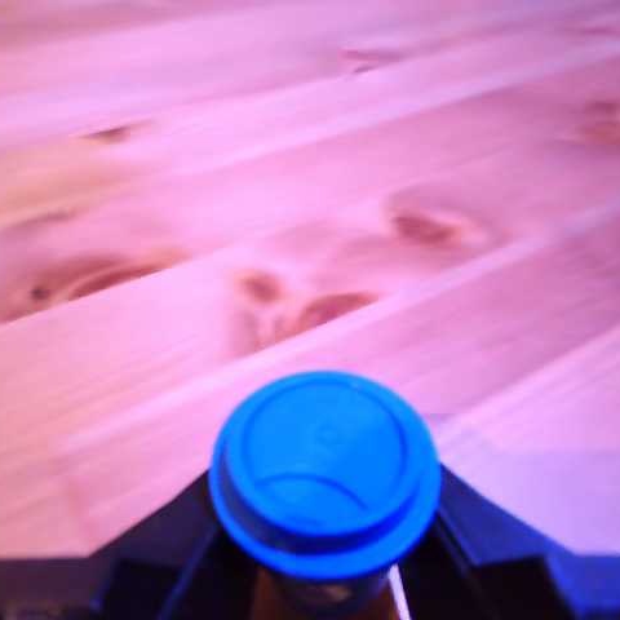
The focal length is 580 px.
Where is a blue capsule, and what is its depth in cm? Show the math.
Position in the image: (324, 472)
Edges: (211, 472), (441, 480)
Size in the image = √((441 - 211)² + (480 - 472)²) = 230 px
True size ≈ 3.5 cm
Distance from the camera = focal length · true size / size in the image = 580 · 3.5 / 230 = 8.8 cm
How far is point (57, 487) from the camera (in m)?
0.141
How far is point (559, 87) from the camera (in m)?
0.306
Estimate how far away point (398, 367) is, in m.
0.172
